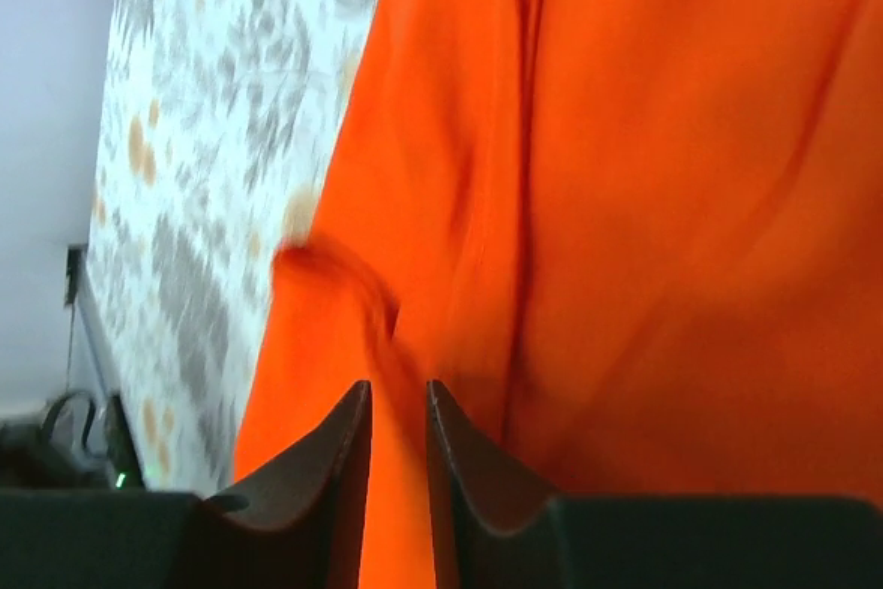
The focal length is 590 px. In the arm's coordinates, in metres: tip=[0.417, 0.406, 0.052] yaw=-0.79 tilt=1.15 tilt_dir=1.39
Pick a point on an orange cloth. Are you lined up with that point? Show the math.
Orange cloth: pixel (601, 215)
Going straight down, the gripper lands at: (466, 383)
Error right in the picture ≈ 0.039 m
Error up in the picture ≈ 0.043 m
Picture right, in the arm's axes = (cos(yaw), sin(yaw)) = (cos(-0.79), sin(-0.79)) = (0.704, -0.710)
Picture up, in the arm's axes = (-sin(yaw), cos(yaw)) = (0.710, 0.704)
Move = error right × picture right + error up × picture up = 0.039 × (0.704, -0.710) + 0.043 × (0.710, 0.704) = (0.058, 0.003) m
New position = tip + move = (0.417, 0.406) + (0.058, 0.003) = (0.475, 0.409) m
Length of the move = √(0.058² + 0.003²) = 0.058 m
Lined up (within 0.02 m)? 0.058 ≥ 0.02, so no
